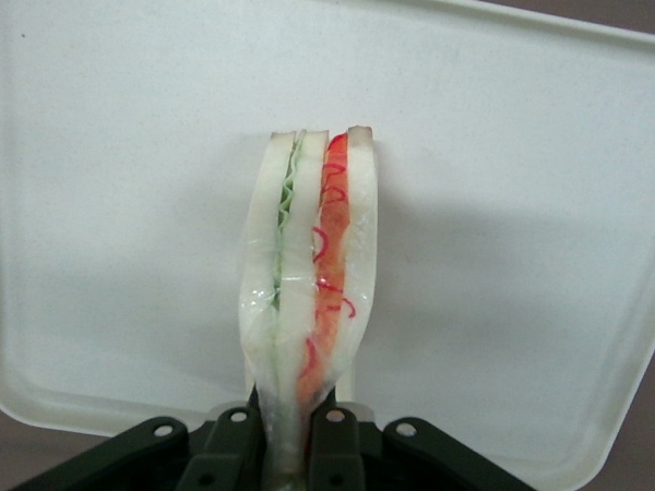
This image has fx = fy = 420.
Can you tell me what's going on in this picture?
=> A black gripper is at the end of a wrapped sandwich with green and orange-red fillings, above a white tray.
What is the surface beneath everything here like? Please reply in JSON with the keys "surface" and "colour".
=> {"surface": "shallow tray with a raised rim and rounded corners", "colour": "white"}
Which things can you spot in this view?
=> wrapped sandwich, white tray, black gripper
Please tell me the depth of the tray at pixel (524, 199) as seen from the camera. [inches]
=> 8.8
